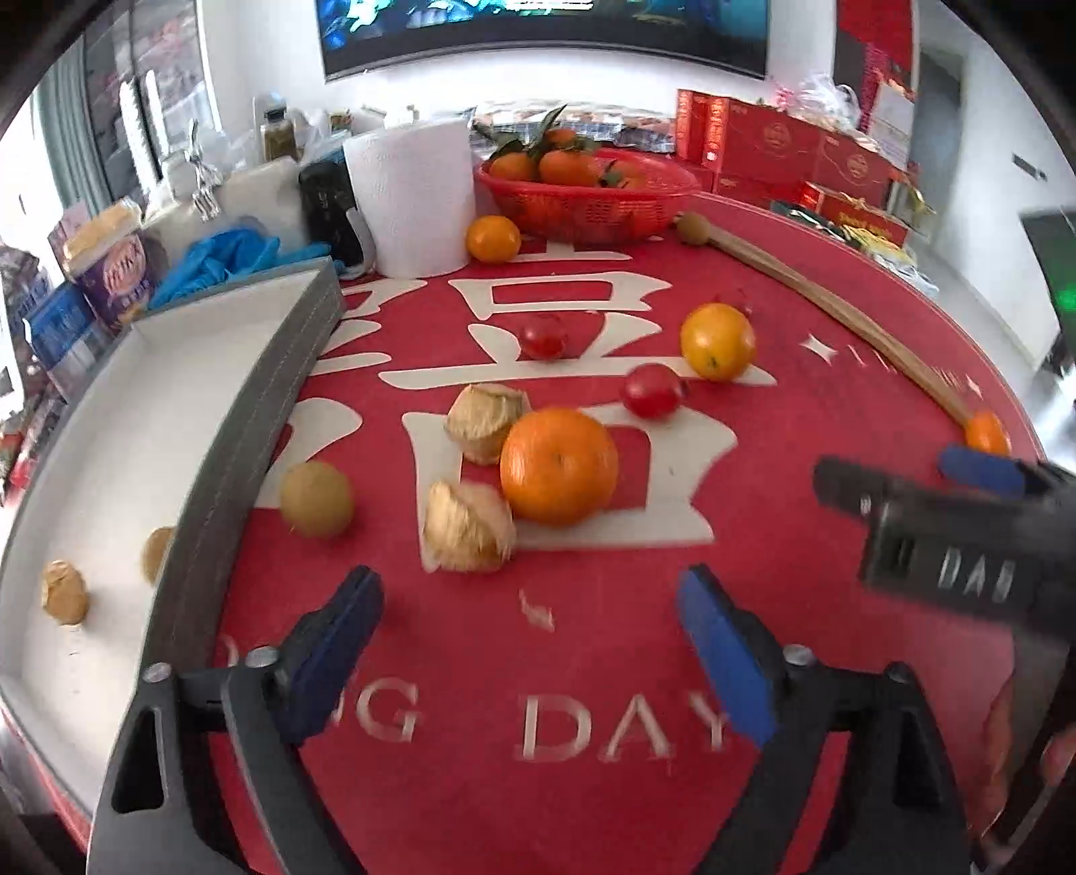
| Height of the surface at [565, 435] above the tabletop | 3.0 cm |
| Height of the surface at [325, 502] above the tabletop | 1.8 cm |
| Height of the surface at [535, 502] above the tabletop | 1.9 cm |
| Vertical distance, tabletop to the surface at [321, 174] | 7.7 cm |
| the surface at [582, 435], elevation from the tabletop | 2.9 cm |
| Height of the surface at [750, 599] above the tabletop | 0.0 cm |
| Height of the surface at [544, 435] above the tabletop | 3.0 cm |
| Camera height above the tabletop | 11.7 cm |
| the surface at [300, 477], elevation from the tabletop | 2.4 cm |
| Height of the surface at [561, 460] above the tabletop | 2.7 cm |
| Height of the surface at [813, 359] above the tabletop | 0.0 cm |
